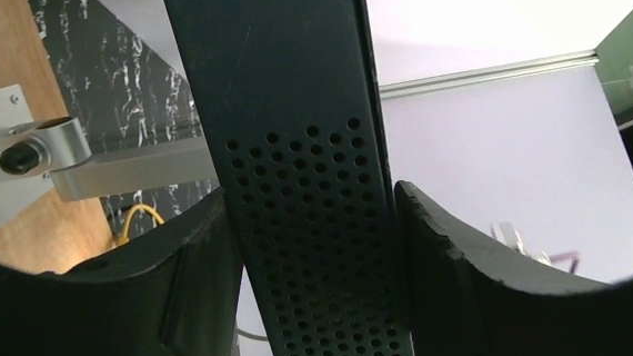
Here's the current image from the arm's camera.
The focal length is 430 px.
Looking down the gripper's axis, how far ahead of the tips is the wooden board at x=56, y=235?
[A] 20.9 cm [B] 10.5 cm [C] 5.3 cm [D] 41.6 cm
[B] 10.5 cm
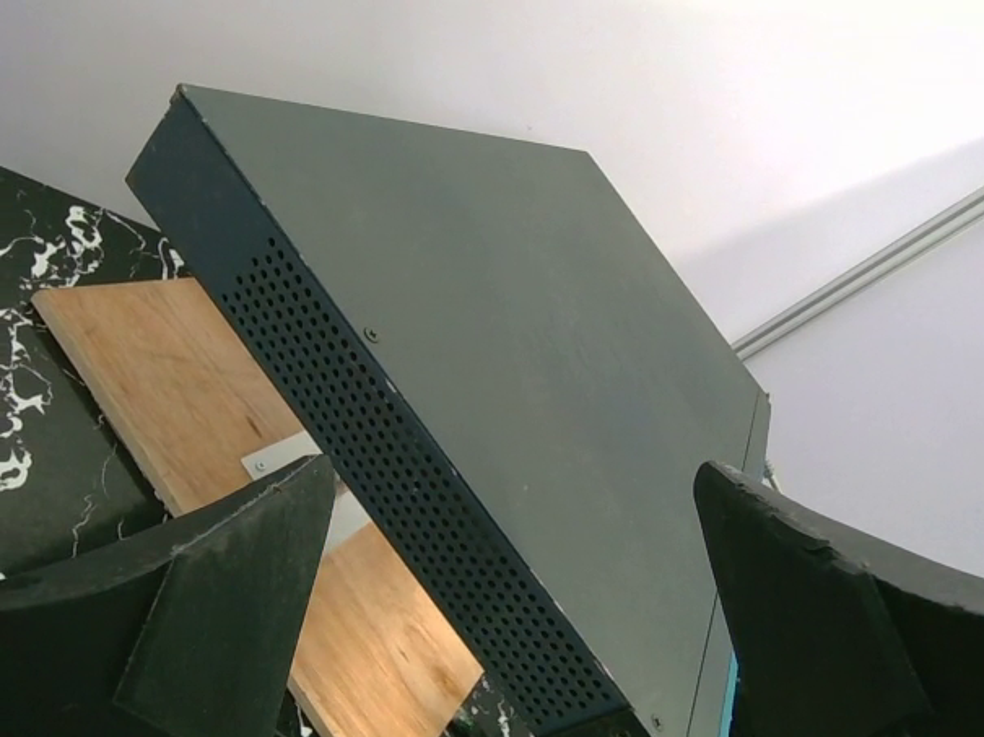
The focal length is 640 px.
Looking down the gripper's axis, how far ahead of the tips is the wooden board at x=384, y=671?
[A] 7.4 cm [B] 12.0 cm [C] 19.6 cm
[A] 7.4 cm
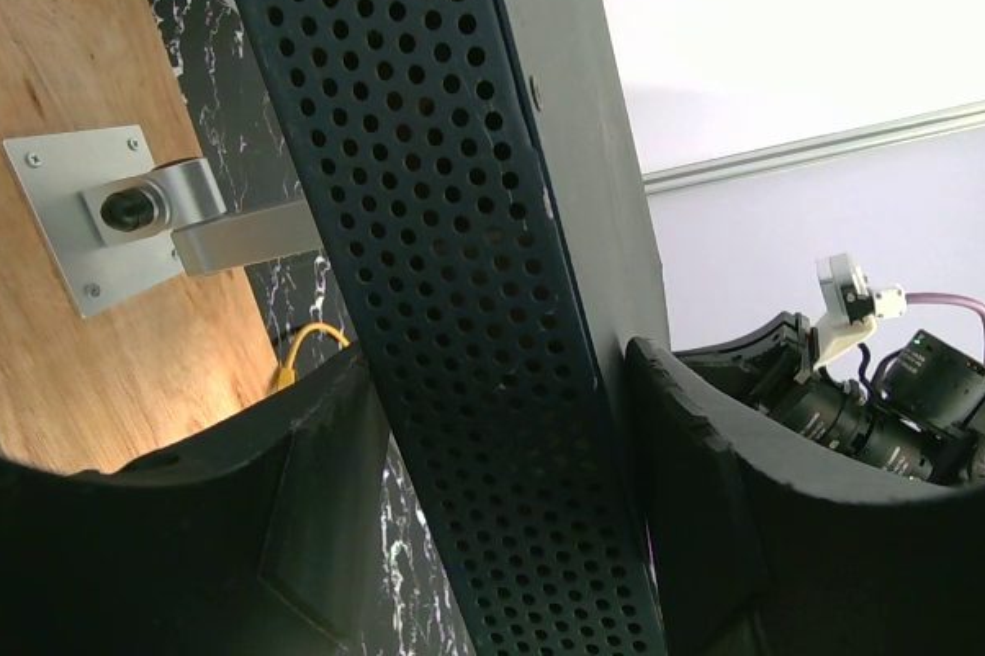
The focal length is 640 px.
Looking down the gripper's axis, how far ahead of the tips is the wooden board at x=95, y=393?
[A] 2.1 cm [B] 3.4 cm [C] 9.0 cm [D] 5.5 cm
[C] 9.0 cm
